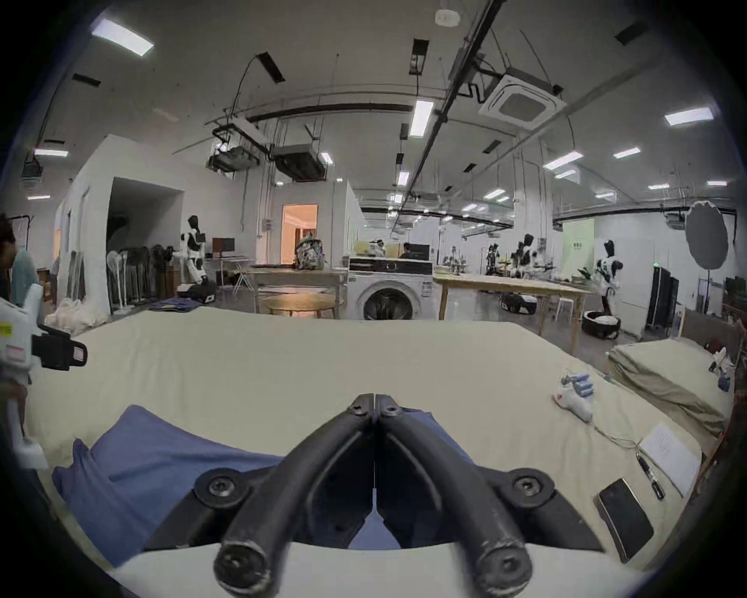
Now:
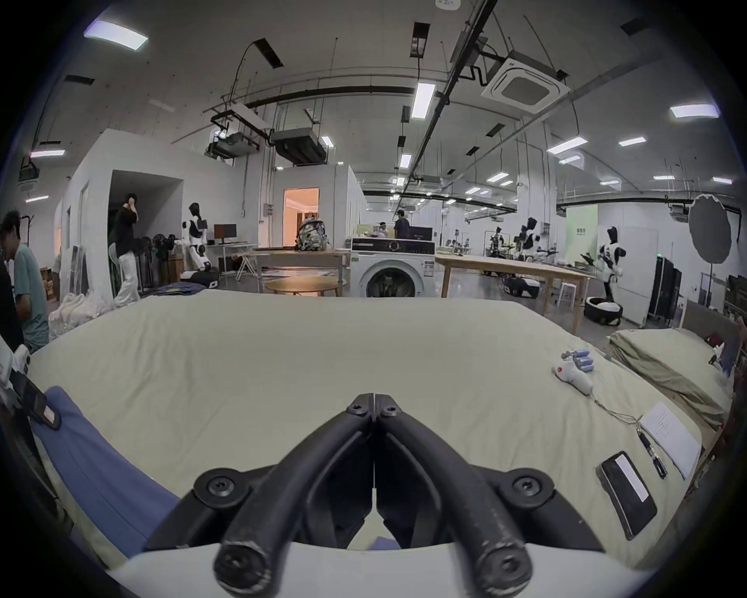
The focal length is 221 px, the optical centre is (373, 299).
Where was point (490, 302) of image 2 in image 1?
[489, 325]
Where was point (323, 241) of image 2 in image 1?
[320, 260]
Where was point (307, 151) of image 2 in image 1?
[306, 167]
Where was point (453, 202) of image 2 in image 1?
[450, 219]
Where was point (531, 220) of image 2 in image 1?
[528, 236]
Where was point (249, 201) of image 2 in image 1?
[248, 215]
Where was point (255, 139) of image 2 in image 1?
[256, 154]
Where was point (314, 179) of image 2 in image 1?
[313, 195]
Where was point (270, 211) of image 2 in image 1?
[269, 227]
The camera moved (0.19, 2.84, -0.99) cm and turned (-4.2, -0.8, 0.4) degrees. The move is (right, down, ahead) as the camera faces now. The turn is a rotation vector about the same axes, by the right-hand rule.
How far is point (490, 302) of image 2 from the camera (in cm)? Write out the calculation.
Same point in image 1: (489, 325)
Lens distortion: too large to triangulate
Depth by eye ≈ 101.8 cm
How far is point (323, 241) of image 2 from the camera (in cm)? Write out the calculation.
Same point in image 1: (320, 260)
Lens distortion: small
Corrected for the turn = (320, 260) rotated by (4.2, 0.8, -0.4) degrees = (322, 244)
Parallax in y = 244 − 241 = 3 px, too small to triangulate
Depth by eye ≈ 171.5 cm
